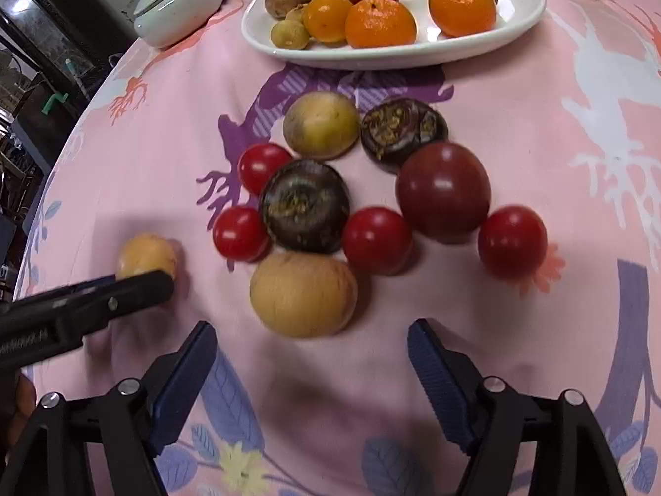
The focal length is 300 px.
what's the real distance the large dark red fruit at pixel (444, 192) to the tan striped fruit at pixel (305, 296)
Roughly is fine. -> 6 centimeters
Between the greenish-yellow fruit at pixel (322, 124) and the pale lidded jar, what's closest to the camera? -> the greenish-yellow fruit
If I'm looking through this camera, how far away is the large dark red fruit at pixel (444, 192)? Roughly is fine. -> 10 centimeters
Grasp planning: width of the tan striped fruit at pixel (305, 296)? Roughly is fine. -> 4 centimeters
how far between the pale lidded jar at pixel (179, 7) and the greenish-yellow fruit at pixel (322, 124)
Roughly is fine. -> 34 centimeters
